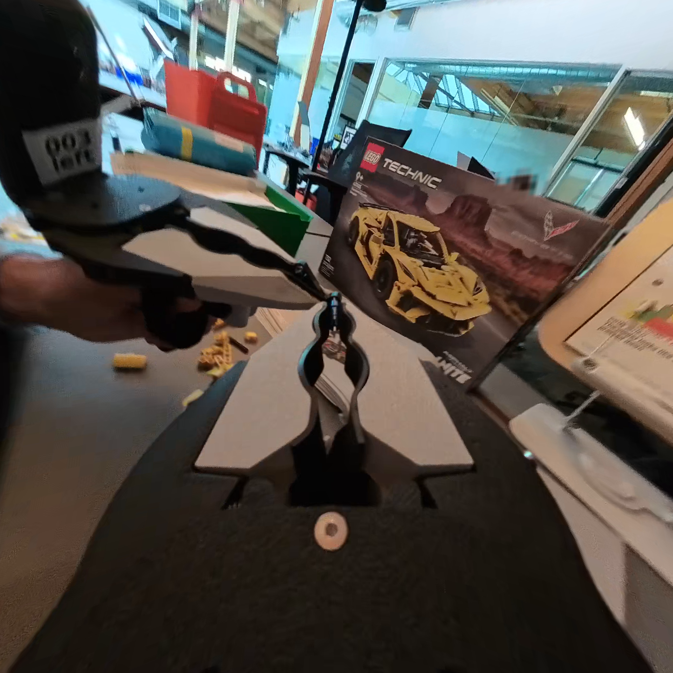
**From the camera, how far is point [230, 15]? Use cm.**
441.9 cm

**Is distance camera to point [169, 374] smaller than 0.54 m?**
yes

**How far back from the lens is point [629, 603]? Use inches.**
9.8 in

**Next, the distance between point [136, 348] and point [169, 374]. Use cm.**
4.8 cm

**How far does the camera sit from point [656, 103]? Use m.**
2.806 m

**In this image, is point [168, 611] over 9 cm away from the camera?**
no

